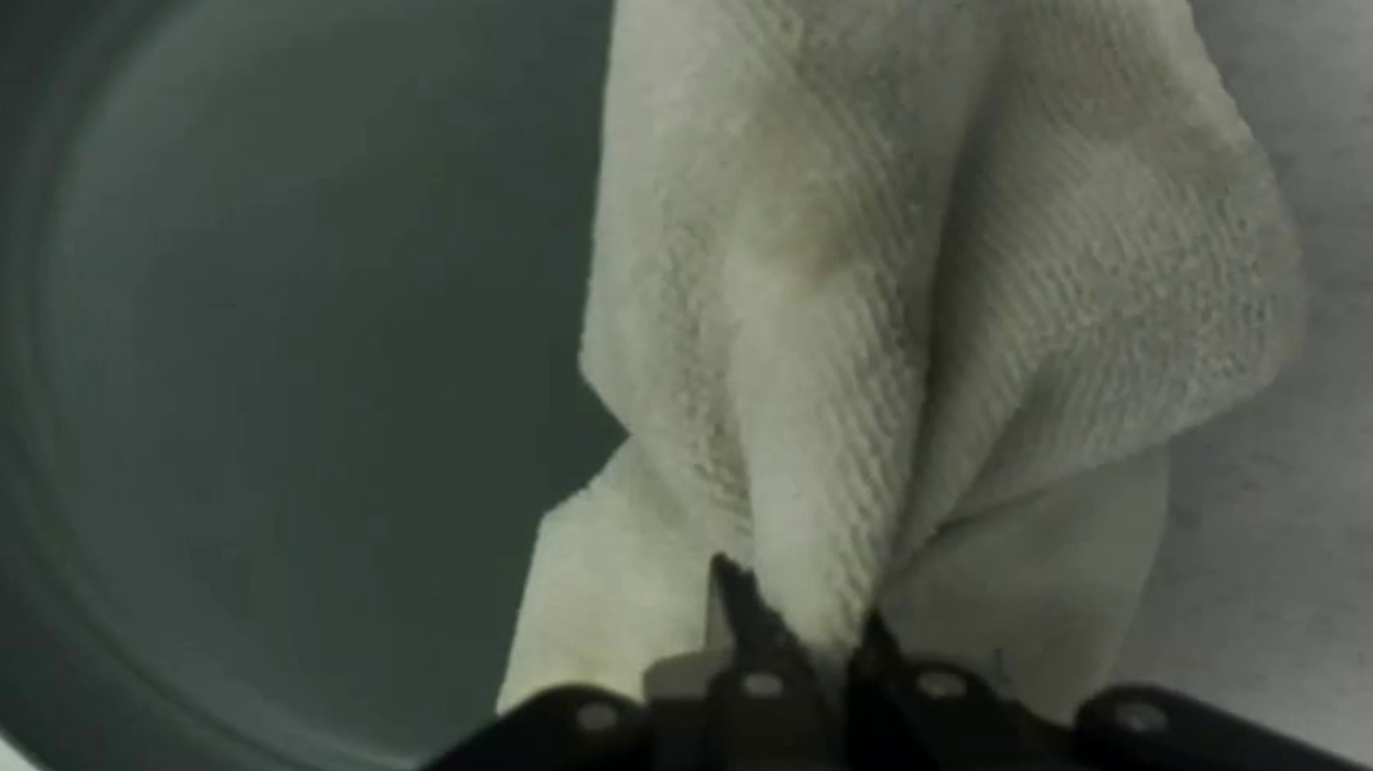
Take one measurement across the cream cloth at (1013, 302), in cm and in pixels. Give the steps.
Real size ≈ 9.3 cm
Opposite edges: (587, 297), (1302, 307)
Size in the image = √((1302 − 587)² + (307 − 297)²) = 715 px
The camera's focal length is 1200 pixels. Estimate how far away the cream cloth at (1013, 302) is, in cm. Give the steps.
Distance = focal length × real size ÷ size in the image = 1200 × 9.3 ÷ 715 = 15.6 cm
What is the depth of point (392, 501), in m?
0.265
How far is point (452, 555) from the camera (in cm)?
26.8
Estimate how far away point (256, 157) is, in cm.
23.5
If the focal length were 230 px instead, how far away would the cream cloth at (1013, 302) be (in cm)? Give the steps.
Distance = focal length × real size ÷ size in the image = 230 × 9.3 ÷ 715 = 3.0 cm
